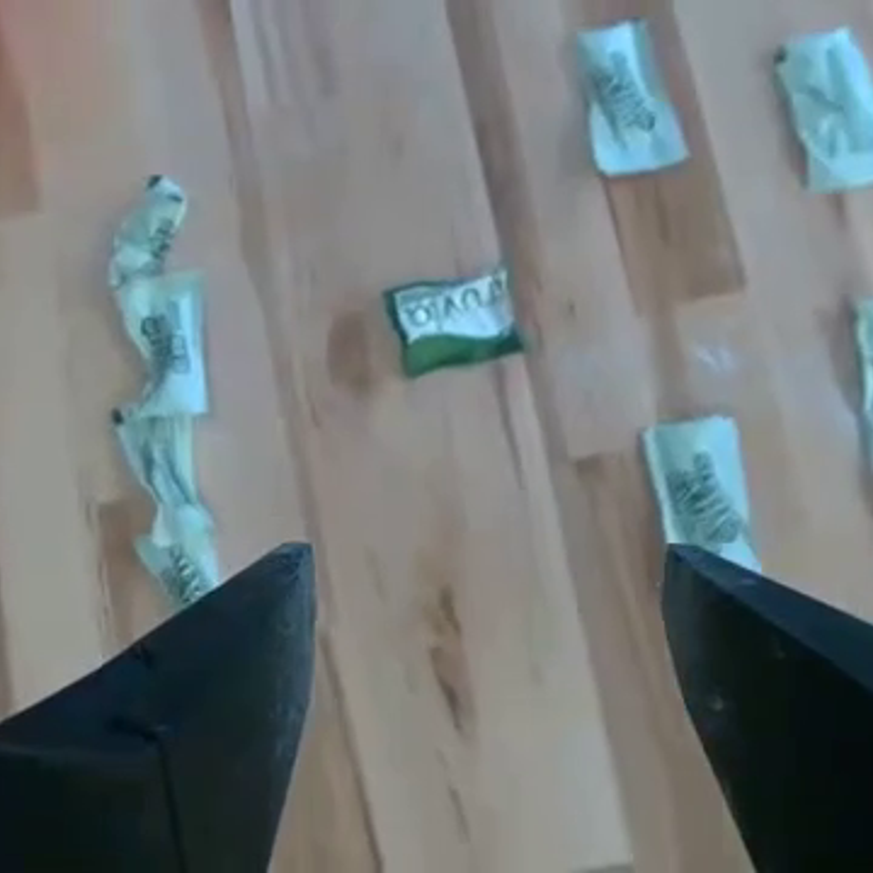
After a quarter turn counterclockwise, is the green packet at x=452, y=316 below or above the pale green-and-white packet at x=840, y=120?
below

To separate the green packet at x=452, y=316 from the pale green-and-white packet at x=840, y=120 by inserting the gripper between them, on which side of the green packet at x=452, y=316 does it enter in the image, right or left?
right

